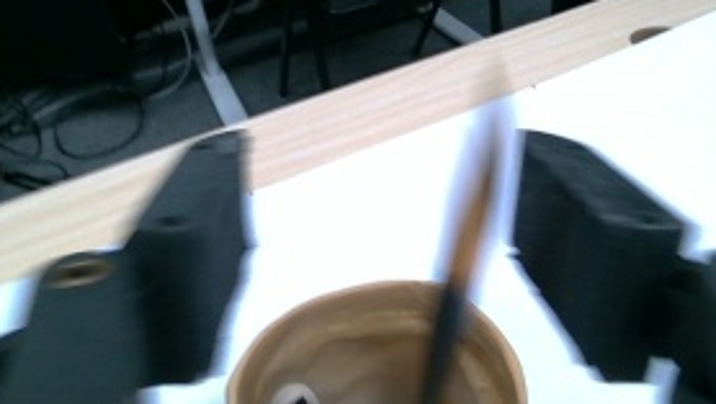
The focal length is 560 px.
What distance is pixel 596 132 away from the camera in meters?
0.33

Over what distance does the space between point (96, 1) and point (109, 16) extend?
2.00 inches

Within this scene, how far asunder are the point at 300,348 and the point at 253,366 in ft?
0.06

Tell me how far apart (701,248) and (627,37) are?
0.24 m

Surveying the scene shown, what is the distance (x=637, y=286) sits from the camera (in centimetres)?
7.7

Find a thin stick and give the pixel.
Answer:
(457, 292)

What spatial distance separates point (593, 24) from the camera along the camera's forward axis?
46.3 cm

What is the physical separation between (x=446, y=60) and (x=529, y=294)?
0.24 metres

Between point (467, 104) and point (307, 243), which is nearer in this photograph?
point (307, 243)

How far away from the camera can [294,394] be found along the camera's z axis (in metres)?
0.11

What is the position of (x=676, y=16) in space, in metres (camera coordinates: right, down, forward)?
(0.264, -0.154, 0.461)

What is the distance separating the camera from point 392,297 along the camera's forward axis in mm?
172

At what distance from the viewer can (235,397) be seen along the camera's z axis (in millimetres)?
148

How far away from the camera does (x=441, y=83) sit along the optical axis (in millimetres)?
416

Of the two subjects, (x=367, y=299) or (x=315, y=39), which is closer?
(x=367, y=299)

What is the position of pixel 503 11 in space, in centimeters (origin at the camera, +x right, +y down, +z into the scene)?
(47.3, -62.1, 180.2)

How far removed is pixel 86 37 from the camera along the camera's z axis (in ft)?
5.09

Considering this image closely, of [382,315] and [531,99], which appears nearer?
[382,315]
